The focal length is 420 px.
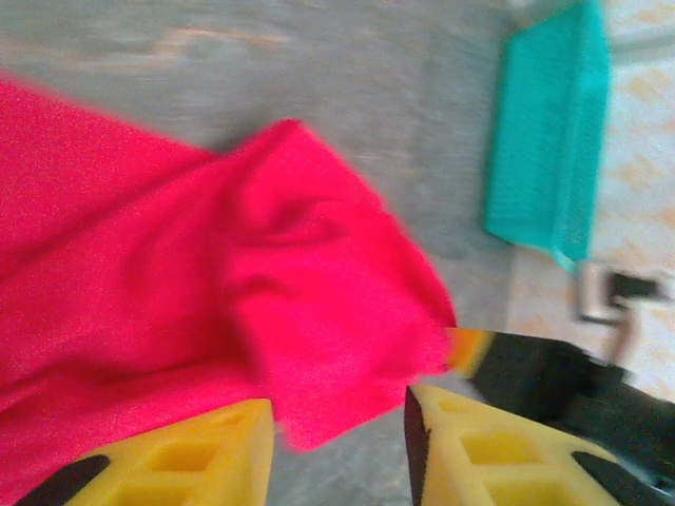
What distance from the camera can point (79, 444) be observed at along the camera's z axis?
0.604 ft

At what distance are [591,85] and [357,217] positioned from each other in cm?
65.0

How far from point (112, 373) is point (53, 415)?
0.094 ft

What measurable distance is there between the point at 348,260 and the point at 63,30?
0.572 feet

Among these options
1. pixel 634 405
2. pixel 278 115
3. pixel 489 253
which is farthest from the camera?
pixel 489 253

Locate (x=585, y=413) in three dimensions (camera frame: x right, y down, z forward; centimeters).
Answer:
(13.9, 8.8, 22.6)

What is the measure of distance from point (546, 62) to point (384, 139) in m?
0.31

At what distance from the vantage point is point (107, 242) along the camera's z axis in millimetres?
192

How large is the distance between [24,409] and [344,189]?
0.684 feet

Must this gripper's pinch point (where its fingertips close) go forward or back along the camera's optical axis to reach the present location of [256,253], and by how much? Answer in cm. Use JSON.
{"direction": "forward", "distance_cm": 12.1}

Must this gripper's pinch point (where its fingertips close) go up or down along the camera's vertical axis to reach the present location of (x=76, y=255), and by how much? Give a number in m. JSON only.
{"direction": "up", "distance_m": 0.034}

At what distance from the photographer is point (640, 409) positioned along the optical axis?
22.5 centimetres

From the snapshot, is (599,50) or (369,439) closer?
(369,439)

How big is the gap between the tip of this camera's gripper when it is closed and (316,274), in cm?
14.1

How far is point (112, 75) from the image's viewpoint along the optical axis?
196 millimetres

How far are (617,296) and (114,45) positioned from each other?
1.015 ft

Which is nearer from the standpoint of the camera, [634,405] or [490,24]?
[634,405]

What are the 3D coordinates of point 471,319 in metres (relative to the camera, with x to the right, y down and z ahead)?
(0.199, 0.094, 0.591)

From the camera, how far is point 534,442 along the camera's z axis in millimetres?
66

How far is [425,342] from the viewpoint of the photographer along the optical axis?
0.900 feet

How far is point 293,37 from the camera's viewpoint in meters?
0.28

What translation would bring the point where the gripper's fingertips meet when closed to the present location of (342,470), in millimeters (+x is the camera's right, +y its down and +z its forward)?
(8, 163, 283)

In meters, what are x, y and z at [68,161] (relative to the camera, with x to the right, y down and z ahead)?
(-0.118, -0.041, 0.183)

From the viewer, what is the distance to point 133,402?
7.69 inches

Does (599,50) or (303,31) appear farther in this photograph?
(599,50)

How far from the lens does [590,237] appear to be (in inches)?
26.42

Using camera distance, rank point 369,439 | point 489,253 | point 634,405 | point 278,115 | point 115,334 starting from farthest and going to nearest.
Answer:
point 489,253, point 369,439, point 278,115, point 634,405, point 115,334
